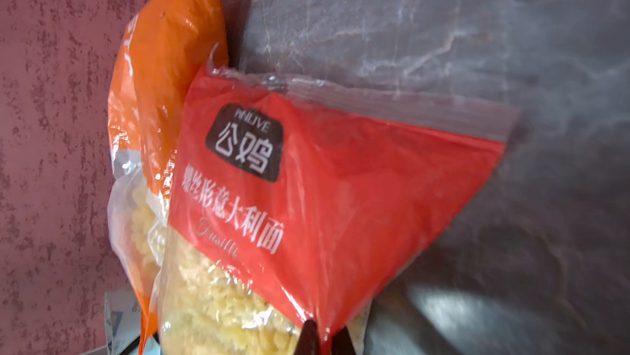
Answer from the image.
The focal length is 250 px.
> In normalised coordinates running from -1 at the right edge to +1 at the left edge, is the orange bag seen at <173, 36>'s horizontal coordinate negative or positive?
positive
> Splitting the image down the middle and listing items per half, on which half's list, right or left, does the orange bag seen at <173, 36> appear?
left
